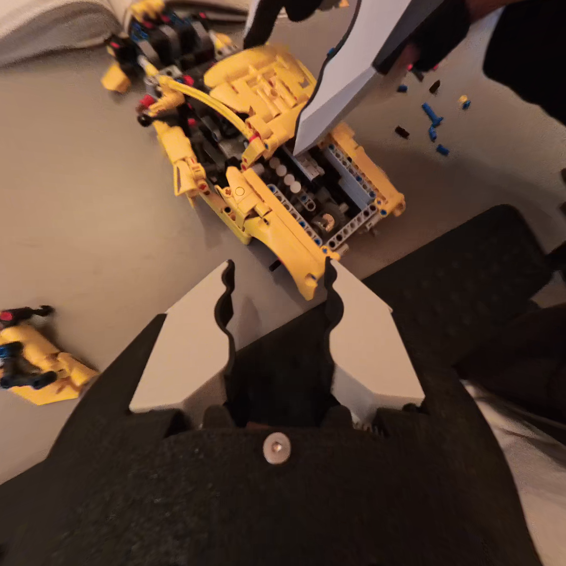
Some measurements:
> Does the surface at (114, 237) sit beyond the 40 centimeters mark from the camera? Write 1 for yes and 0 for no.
0
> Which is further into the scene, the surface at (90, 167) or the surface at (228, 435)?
surface at (90, 167)
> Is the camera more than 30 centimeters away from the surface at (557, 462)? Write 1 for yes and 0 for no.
0
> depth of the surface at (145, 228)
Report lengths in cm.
17.9
